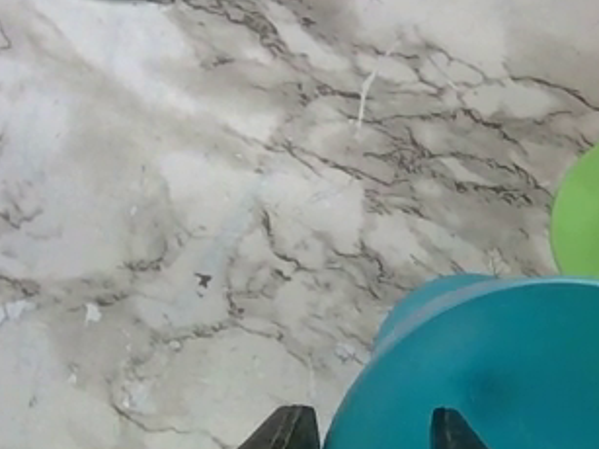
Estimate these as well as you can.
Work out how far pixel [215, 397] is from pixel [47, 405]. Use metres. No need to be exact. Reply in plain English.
Somewhere around 0.07 m.
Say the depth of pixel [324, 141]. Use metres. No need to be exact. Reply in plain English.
Depth: 0.30 m.
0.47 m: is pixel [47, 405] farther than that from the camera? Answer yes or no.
no
